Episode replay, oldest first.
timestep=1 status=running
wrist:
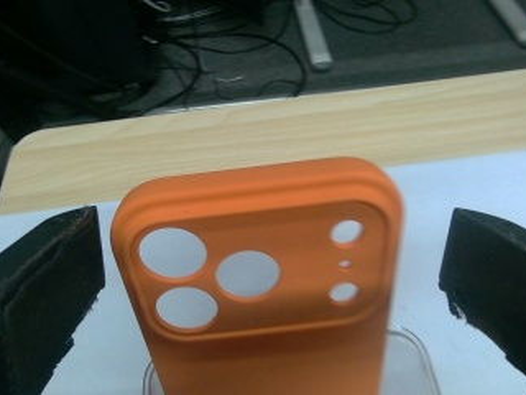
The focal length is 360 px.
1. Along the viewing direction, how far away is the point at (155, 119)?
315 mm.
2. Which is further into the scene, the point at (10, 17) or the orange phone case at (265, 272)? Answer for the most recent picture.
The point at (10, 17).
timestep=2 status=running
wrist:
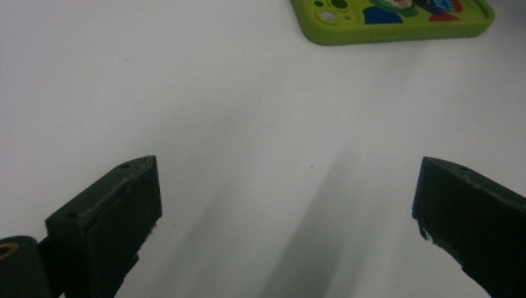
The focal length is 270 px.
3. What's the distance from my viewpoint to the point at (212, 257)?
113 mm.
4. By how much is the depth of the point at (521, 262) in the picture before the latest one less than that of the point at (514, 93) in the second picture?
111 mm.
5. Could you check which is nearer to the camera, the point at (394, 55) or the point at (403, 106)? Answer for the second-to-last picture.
The point at (403, 106).
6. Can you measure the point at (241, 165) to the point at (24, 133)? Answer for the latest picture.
107 mm.
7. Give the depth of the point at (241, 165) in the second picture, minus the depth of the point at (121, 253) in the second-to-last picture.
58 mm.
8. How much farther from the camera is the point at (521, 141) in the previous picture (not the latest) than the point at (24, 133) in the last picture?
163 mm.
